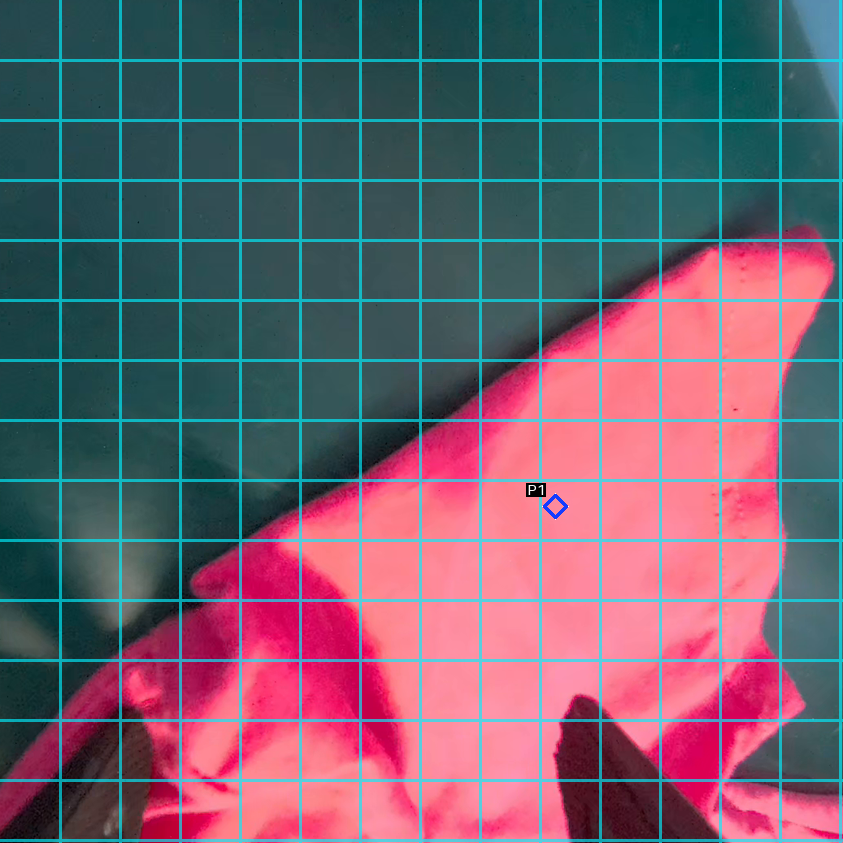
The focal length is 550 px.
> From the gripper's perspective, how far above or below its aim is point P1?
Up 0.4 cm
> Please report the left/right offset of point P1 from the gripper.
Right 5.0 cm
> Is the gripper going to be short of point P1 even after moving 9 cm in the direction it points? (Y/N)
N
